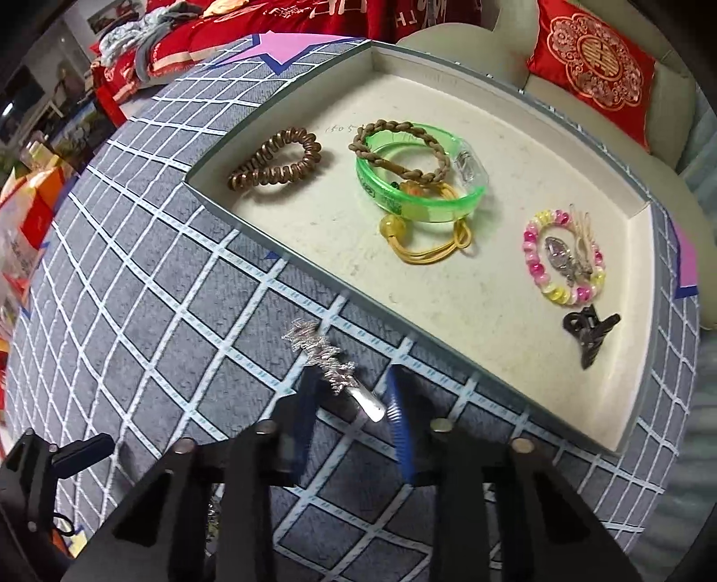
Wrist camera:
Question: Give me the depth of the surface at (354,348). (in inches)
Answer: 5.1

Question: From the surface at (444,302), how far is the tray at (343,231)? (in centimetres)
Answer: 6.3

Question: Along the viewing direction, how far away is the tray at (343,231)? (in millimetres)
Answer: 142

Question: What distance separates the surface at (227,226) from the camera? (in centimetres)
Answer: 15.1

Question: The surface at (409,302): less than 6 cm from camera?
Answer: No

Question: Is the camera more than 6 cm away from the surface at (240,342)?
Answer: Yes

